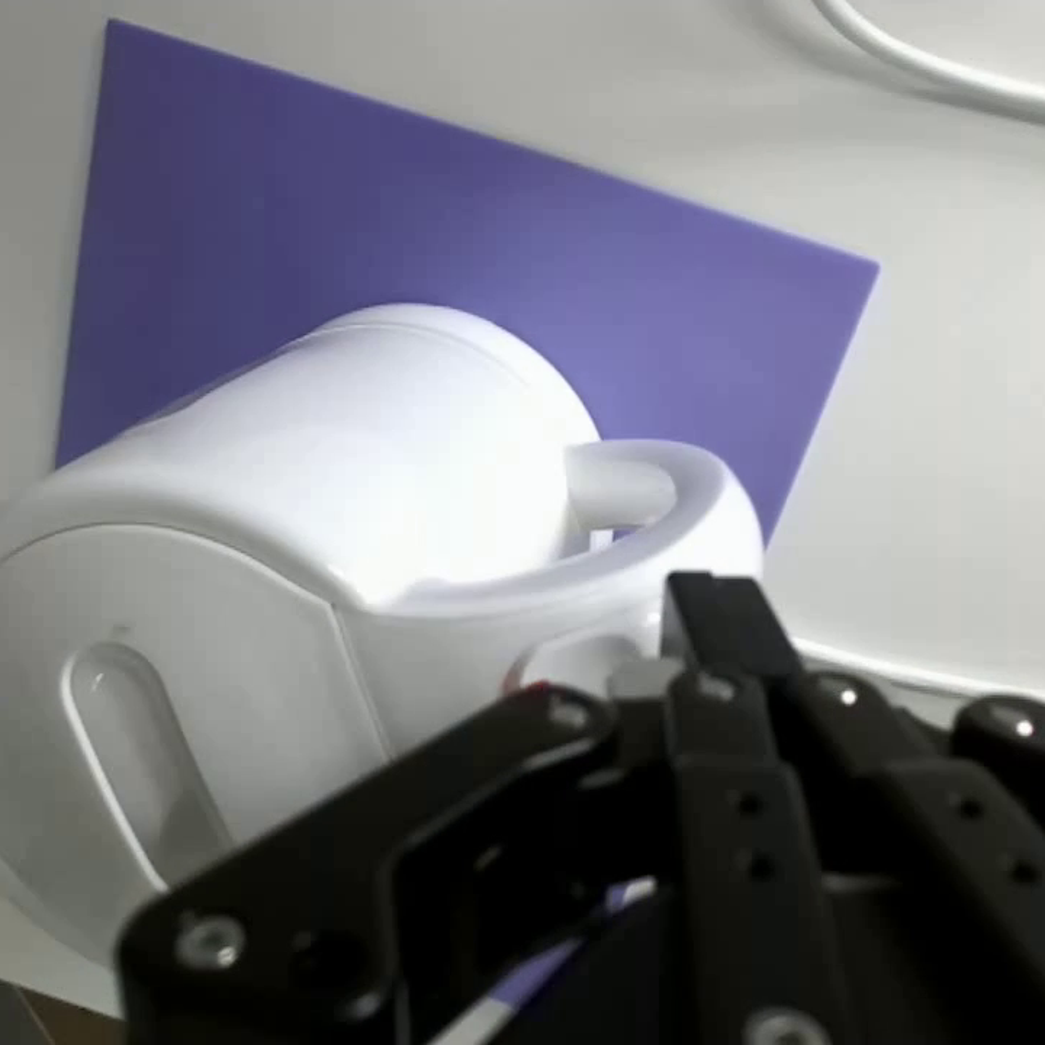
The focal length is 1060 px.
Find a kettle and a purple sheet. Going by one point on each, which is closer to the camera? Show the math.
Kettle: pixel (277, 582), depth ≈ 19.7 cm
Purple sheet: pixel (296, 205), depth ≈ 35.7 cm
Compare the depths: 19.7 < 35.7
Answer: kettle
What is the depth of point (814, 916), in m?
0.081
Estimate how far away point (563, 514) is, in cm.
29.9
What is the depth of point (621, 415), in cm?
35.8
